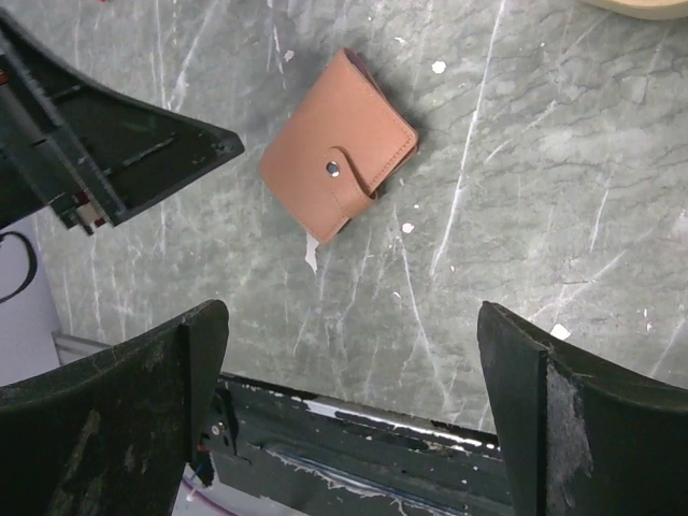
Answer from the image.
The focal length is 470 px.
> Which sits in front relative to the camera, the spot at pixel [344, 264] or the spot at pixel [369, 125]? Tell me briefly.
Closer: the spot at pixel [369, 125]
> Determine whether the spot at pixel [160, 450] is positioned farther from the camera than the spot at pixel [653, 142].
No
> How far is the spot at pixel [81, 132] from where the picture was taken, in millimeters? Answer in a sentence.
The spot at pixel [81, 132] sits about 228 mm away.
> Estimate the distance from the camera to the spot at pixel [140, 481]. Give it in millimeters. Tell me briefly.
Approximately 95 mm.
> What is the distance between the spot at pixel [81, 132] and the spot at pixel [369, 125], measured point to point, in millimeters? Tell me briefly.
Roughly 146 mm.
